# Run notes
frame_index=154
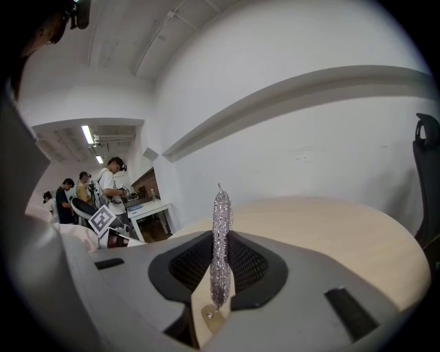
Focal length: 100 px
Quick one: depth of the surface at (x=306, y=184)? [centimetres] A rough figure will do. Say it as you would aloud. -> fifty-eight centimetres
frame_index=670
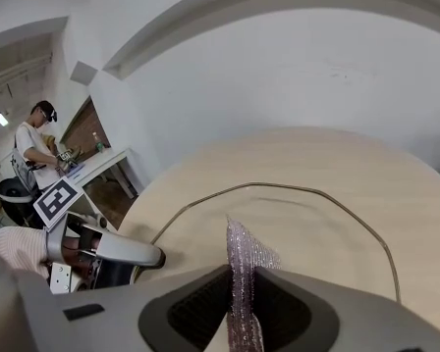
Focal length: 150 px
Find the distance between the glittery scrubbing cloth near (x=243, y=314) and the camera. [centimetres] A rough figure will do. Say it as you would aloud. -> eight centimetres
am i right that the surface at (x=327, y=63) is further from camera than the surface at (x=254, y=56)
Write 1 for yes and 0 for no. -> 0
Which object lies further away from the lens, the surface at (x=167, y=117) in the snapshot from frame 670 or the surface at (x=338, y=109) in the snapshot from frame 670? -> the surface at (x=167, y=117) in the snapshot from frame 670
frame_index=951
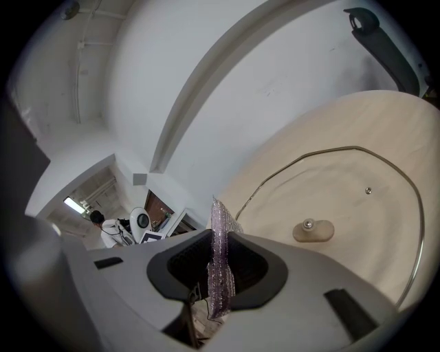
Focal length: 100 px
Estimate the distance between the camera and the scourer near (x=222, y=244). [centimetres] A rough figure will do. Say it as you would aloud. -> ten centimetres
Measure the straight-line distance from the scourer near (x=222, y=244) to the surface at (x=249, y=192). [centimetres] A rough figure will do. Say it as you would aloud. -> thirty-five centimetres
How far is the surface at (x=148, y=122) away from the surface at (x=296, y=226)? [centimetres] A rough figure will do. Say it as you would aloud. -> one hundred thirty-one centimetres
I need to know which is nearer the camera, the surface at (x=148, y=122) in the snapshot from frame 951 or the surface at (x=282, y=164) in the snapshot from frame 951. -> the surface at (x=282, y=164) in the snapshot from frame 951
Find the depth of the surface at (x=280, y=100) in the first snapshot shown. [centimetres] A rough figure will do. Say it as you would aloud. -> fifty-eight centimetres
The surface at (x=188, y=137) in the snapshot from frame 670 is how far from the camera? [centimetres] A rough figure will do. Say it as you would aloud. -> one hundred twelve centimetres
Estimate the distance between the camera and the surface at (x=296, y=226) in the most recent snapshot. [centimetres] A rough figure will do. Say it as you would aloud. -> seventeen centimetres
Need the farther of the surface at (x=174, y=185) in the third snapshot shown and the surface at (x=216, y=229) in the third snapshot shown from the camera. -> the surface at (x=174, y=185) in the third snapshot shown
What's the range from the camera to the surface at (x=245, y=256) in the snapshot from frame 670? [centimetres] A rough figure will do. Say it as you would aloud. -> ten centimetres
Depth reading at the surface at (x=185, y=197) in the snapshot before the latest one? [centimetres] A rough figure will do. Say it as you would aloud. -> thirty-nine centimetres
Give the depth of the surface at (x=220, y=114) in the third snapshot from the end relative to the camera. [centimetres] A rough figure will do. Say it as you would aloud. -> seventy-seven centimetres
